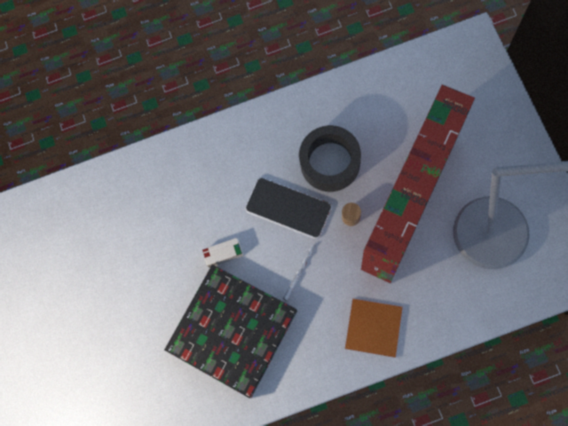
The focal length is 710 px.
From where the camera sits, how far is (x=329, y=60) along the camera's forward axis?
2061 mm

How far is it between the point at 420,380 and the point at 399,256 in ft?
2.840

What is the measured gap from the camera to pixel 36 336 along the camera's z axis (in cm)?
124.8

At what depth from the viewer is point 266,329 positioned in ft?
3.894

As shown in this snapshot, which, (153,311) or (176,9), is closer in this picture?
(153,311)

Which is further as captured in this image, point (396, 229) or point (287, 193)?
point (287, 193)

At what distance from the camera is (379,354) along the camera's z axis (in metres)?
1.188

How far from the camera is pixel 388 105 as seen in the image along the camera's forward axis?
1.304 metres

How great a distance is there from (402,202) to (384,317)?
0.753 feet

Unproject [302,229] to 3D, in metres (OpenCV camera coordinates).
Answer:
(0.032, 0.029, 1.250)

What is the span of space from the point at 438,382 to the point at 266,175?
842mm

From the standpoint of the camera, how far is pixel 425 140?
3.596ft

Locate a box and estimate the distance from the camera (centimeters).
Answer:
[223, 252], 123.4 centimeters

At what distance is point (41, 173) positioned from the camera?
2.044m

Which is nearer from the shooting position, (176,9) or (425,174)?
(425,174)

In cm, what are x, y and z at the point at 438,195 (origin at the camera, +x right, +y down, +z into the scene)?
(27.2, -3.0, 125.4)

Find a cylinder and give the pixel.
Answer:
(351,214)

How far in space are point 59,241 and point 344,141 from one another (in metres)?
0.542

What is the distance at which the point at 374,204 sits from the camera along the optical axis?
125.9 centimetres
